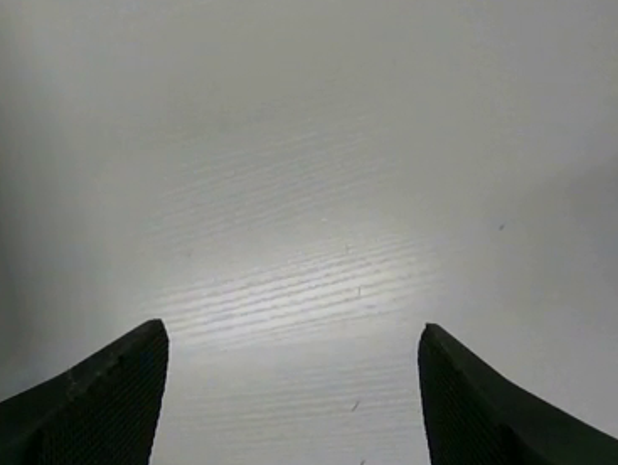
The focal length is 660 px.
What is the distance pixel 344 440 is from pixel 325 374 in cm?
4.0

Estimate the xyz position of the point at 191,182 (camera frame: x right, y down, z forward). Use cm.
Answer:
(-7.3, -3.1, 41.3)

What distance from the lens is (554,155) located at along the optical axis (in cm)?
34.1

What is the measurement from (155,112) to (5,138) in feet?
0.398

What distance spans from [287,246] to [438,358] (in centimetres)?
27.5

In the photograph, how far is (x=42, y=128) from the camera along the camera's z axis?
1.475 ft

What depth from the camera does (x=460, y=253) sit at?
1.180 ft

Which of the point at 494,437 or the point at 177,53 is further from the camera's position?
the point at 177,53

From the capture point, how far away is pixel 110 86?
0.431m

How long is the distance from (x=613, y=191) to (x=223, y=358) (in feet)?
0.797

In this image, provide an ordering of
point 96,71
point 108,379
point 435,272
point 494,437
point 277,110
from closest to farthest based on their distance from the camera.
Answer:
1. point 494,437
2. point 108,379
3. point 435,272
4. point 277,110
5. point 96,71

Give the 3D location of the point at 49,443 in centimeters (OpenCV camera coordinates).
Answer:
(-3.3, 2.7, 8.4)

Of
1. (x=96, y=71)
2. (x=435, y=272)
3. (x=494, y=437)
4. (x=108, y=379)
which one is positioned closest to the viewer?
(x=494, y=437)

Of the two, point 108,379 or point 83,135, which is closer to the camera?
point 108,379

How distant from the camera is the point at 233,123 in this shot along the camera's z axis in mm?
402

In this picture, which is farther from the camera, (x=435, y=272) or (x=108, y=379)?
(x=435, y=272)

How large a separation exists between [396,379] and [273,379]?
0.076 metres

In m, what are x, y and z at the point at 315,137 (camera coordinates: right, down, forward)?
(0.004, -0.055, 0.385)

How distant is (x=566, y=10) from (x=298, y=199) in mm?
174

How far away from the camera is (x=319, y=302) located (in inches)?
15.26

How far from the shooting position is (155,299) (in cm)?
42.5

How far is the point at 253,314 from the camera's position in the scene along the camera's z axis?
402 millimetres

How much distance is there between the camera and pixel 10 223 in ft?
1.514
